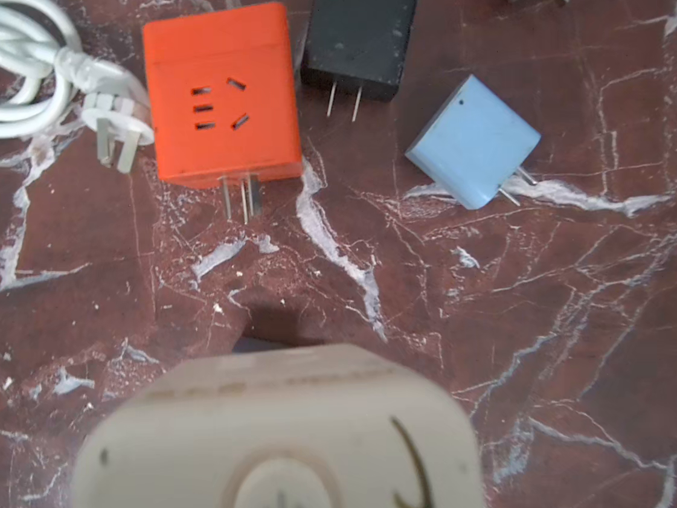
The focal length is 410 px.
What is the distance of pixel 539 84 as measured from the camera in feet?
0.741

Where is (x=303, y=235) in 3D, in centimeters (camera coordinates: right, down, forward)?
(-2.1, -0.9, 22.3)

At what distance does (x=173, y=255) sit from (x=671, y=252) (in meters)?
0.262

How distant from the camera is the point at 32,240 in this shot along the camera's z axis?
0.212 meters

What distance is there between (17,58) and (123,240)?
0.095 metres

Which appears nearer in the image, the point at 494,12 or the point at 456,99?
the point at 456,99

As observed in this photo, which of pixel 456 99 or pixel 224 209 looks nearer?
pixel 456 99

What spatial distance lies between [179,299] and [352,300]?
97mm

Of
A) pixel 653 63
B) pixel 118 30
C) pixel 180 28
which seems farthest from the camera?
pixel 653 63

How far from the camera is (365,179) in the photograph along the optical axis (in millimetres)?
223

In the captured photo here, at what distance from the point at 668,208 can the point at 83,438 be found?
0.341 meters

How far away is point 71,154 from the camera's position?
0.689 feet

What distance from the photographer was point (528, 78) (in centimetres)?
22.5

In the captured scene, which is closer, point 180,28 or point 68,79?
point 180,28

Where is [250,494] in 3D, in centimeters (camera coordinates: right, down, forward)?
(-1.1, 2.9, 5.1)

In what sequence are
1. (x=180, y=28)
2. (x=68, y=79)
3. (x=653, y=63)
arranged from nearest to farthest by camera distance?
(x=180, y=28), (x=68, y=79), (x=653, y=63)

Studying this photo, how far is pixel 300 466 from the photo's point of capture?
0.053m

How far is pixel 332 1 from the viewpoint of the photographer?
0.618ft

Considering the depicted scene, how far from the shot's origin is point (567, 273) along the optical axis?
23.4 centimetres

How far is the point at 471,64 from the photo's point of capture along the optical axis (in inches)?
8.77

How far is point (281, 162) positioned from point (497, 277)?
13.6cm

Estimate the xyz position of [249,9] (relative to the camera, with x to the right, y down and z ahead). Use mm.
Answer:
(-35, -89, 156)

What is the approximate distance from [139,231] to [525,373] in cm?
22.4
